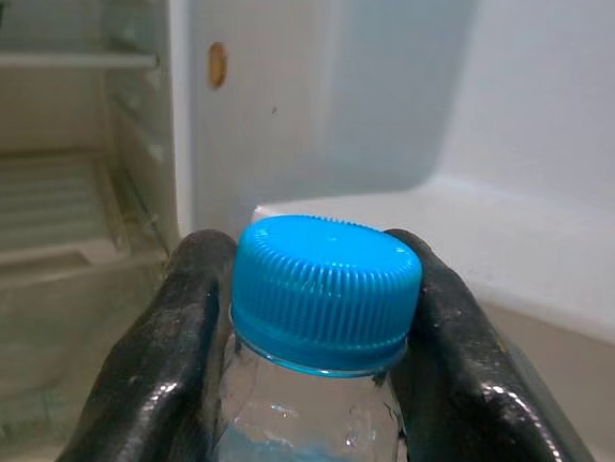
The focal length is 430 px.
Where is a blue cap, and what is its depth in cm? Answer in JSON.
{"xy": [326, 289], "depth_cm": 6.0}
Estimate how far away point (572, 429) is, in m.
0.06
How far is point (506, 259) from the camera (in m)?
0.13
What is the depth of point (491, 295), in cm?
12.4
